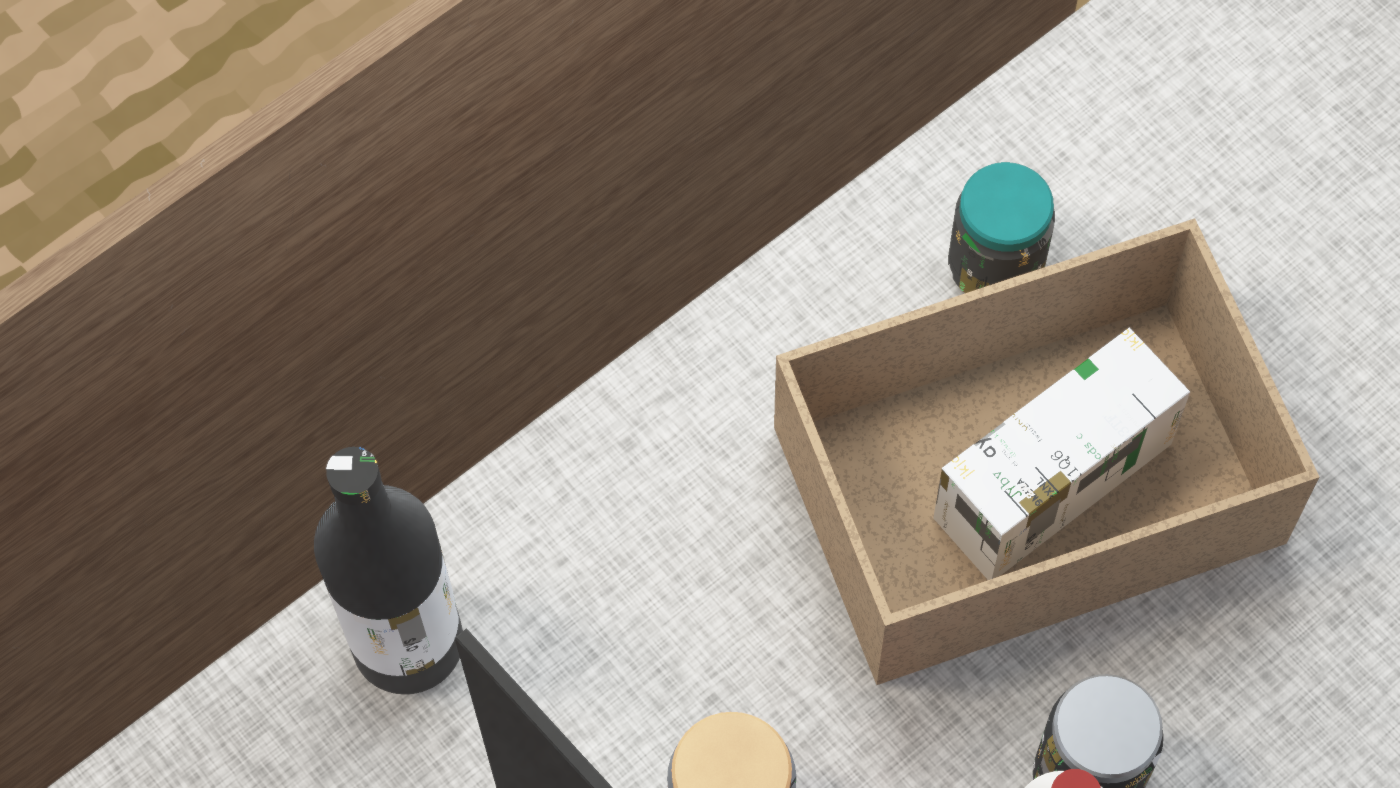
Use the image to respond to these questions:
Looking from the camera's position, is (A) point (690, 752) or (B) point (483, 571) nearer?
(A) point (690, 752)

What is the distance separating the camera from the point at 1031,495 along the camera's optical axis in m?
1.845

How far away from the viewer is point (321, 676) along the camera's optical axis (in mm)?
1899

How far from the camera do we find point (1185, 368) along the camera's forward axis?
198.1 cm

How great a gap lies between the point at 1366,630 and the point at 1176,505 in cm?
15.2

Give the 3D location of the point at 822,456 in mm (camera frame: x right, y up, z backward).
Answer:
(79, -41, -1830)

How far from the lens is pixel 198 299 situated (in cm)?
196.1

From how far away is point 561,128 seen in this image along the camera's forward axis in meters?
2.149

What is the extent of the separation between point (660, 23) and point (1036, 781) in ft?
2.308

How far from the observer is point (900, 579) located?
1.919m

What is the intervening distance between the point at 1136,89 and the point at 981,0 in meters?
0.482

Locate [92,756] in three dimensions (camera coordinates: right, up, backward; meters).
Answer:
(-0.404, -0.241, -1.878)

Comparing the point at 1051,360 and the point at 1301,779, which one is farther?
the point at 1051,360

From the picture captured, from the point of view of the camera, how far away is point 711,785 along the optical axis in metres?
1.744

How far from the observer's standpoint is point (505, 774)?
1612 millimetres

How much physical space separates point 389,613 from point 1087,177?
63.2 centimetres

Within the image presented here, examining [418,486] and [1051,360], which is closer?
[1051,360]
